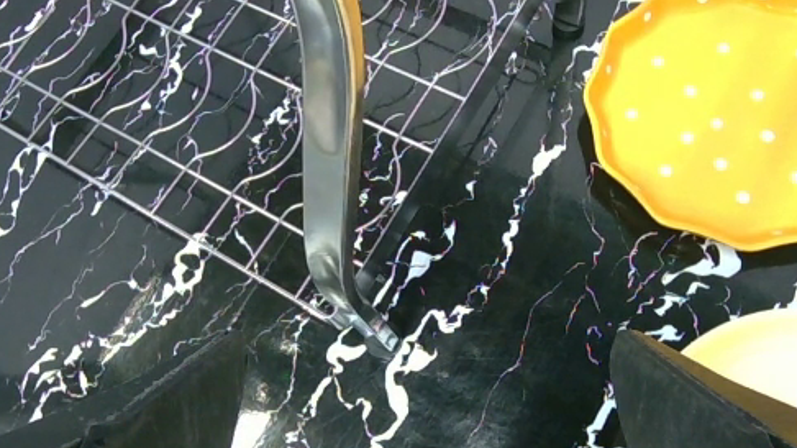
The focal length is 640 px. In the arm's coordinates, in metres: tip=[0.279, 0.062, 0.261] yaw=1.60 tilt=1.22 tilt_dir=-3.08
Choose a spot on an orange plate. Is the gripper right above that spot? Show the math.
Orange plate: pixel (750, 104)
Where the gripper would land: (479, 435)
Offset right in the picture ≈ 0.184 m
Offset up in the picture ≈ 0.202 m
Picture right, in the arm's axes = (cos(yaw), sin(yaw)) = (cos(1.60), sin(1.60)) = (-0.029, 1.000)
Picture up, in the arm's axes = (-sin(yaw), cos(yaw)) = (-1.000, -0.029)
Move = offset right × picture right + offset up × picture up = 0.184 × (-0.029, 1.000) + 0.202 × (-1.000, -0.029) = (-0.207, 0.178) m
Goal = tip + move = (0.279, 0.062) + (-0.207, 0.178) = (0.072, 0.240) m
Length of the move = √((-0.207)² + 0.178²) = 0.273 m
Lined up (within 0.02 m)? 0.273 ≥ 0.02, so no
